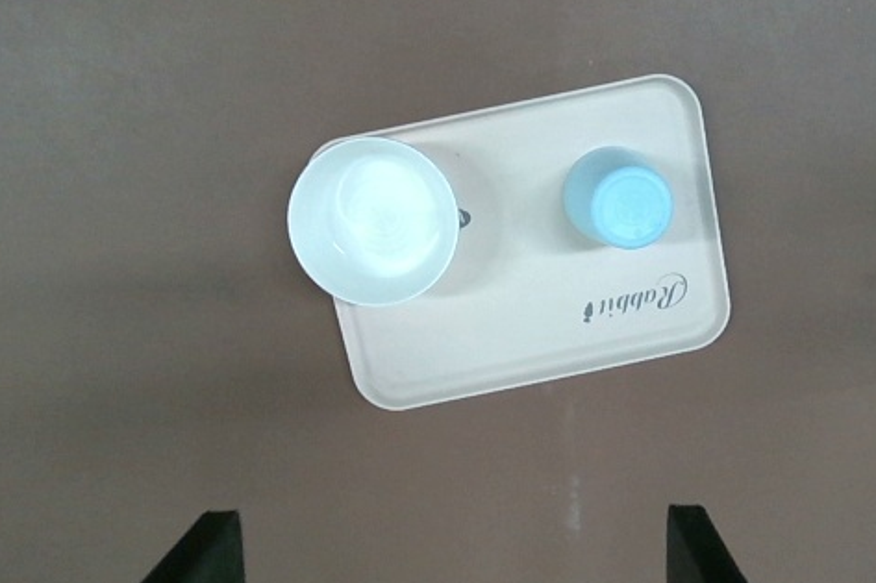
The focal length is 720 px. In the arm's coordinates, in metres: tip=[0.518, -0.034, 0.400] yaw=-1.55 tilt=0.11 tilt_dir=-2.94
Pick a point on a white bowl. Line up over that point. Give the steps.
White bowl: pixel (373, 219)
Where the gripper would land: (480, 228)
Gap right in the image ≈ -0.081 m
Gap up in the image ≈ 0.012 m
Image right, in the arm's axes = (cos(yaw), sin(yaw)) = (cos(-1.55), sin(-1.55)) = (0.021, -1.000)
Image up, in the arm's axes = (-sin(yaw), cos(yaw)) = (1.000, 0.021)
Move = gap right · image right + gap up · image up = -0.081 · (0.021, -1.000) + 0.012 · (1.000, 0.021) = (0.010, 0.081) m
Goal = tip + move = (0.518, -0.034) + (0.010, 0.081) = (0.528, 0.047) m
Distance to move = √(0.010² + 0.081²) = 0.082 m
Already lined up (within 0.02 m)? 0.082 ≥ 0.02, so no
